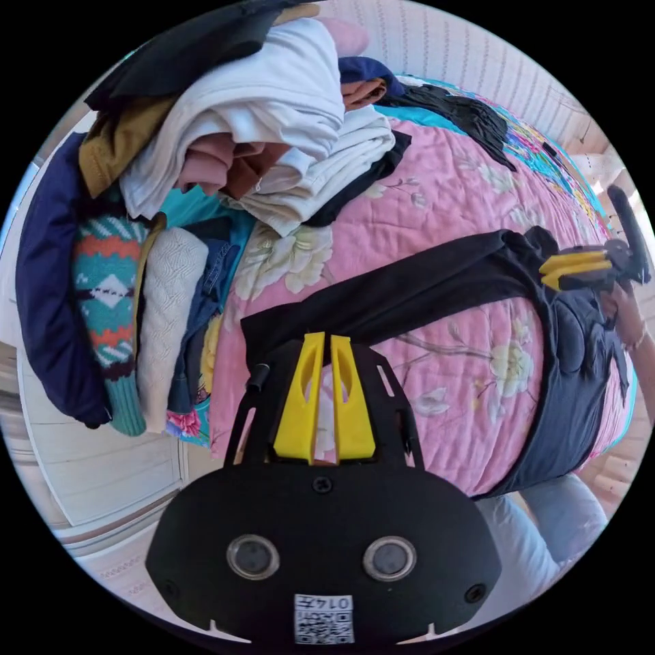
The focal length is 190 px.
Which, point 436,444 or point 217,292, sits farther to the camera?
point 217,292

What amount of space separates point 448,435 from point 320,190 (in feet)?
1.505

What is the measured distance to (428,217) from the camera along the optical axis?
0.299m

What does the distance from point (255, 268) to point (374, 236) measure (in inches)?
9.20

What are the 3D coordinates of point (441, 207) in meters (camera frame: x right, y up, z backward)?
(0.221, 0.249, -0.293)

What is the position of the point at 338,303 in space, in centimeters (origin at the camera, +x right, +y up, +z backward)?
(1.3, 4.6, -29.7)

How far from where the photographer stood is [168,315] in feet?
0.841

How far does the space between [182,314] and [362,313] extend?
30.8 centimetres

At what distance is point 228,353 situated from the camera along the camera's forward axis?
331 mm

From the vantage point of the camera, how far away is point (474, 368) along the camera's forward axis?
243 mm

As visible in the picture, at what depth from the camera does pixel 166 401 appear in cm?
27.0

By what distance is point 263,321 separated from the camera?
314 millimetres

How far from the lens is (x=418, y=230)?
0.300 m

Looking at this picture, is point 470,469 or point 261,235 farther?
point 261,235

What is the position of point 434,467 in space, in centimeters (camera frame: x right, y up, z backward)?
(17.3, -22.1, -24.2)

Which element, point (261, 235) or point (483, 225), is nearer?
point (483, 225)

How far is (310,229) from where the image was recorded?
1.115ft

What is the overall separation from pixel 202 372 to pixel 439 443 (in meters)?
0.458

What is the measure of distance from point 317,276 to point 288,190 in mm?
164

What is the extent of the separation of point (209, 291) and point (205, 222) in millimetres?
204

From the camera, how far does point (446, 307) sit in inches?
10.25
